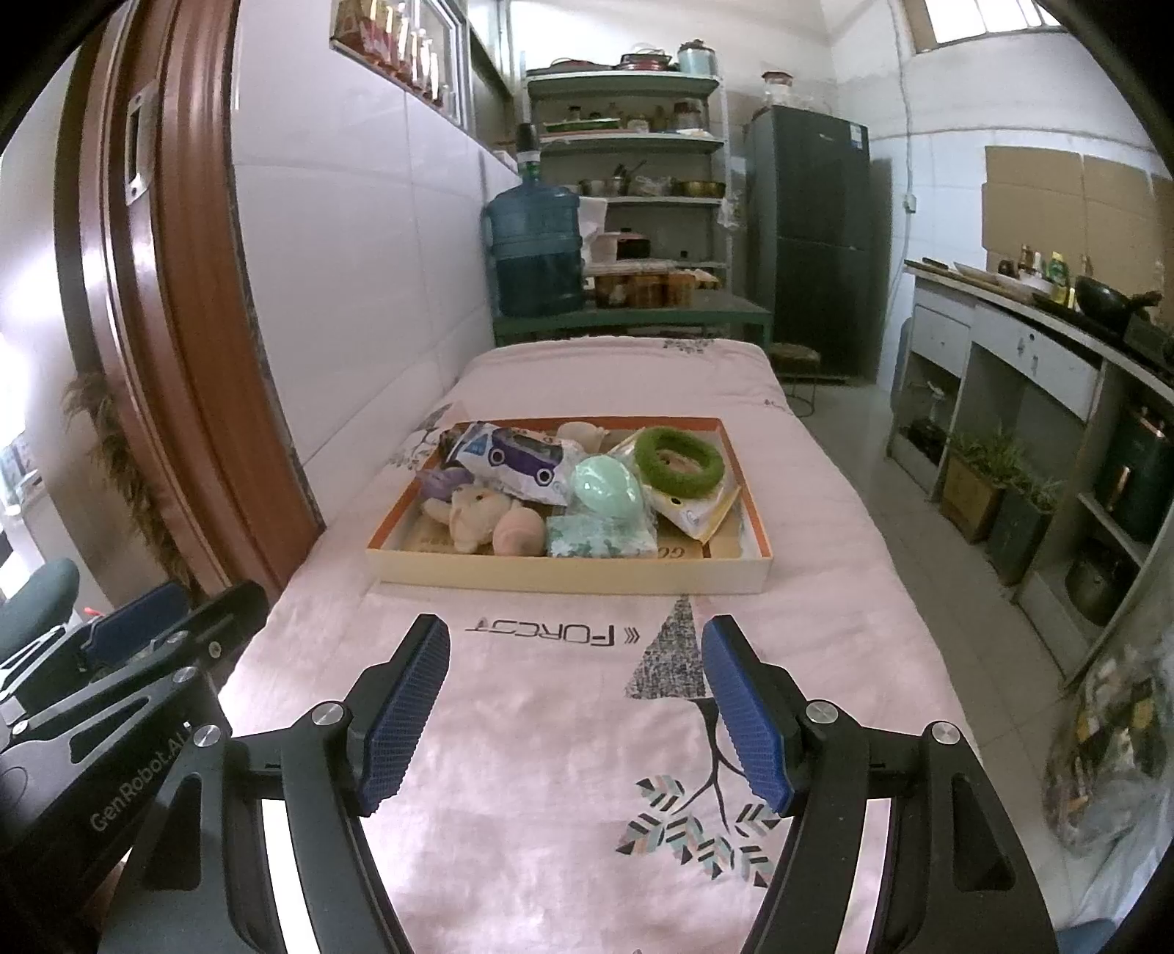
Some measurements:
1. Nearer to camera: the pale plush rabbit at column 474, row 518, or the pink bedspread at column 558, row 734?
pink bedspread
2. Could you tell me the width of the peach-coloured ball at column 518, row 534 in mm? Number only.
39
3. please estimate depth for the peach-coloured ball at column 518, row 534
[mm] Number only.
327
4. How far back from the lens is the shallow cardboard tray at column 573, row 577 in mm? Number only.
310
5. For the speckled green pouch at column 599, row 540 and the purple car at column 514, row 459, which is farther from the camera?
purple car
